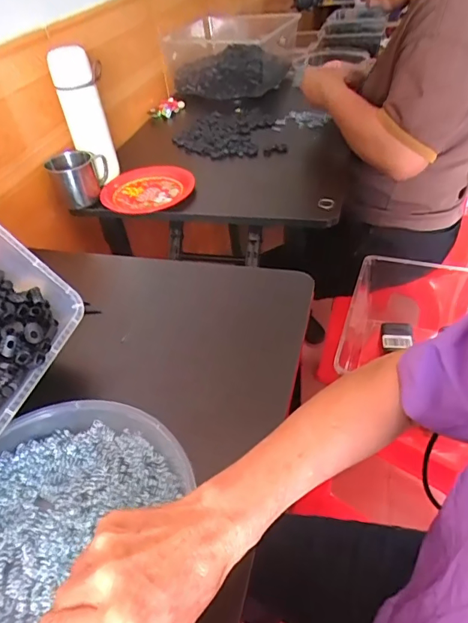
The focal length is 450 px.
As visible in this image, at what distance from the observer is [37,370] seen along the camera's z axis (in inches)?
17.27

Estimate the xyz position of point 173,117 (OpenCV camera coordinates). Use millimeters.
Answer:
(-153, -495, 1142)

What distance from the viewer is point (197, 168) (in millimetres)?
898

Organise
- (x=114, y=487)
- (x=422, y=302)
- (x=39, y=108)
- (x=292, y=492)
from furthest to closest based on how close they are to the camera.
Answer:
(x=422, y=302), (x=39, y=108), (x=114, y=487), (x=292, y=492)

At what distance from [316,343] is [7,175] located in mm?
1115

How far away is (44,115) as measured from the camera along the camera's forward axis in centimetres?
78.9

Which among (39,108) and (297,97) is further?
(297,97)

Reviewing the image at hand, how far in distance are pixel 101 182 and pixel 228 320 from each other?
39.7 centimetres

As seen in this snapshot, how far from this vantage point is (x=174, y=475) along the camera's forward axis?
1.308ft

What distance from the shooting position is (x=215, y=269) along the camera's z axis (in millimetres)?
653

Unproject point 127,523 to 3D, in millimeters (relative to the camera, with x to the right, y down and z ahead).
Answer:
(-64, 128, 272)

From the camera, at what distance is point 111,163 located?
852mm

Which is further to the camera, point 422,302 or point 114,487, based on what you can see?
point 422,302

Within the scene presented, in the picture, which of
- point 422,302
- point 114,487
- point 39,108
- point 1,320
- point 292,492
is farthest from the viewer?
point 422,302

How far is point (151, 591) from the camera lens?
246 mm

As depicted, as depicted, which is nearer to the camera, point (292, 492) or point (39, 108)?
point (292, 492)

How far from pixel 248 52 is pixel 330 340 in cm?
76.5

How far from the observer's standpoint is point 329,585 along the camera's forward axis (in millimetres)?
555

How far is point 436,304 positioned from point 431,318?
46 millimetres

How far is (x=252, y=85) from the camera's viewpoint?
3.651ft

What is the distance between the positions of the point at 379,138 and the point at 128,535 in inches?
27.67

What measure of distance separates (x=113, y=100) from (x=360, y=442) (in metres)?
1.13

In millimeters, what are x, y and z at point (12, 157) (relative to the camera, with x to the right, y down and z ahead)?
(-361, -253, 734)
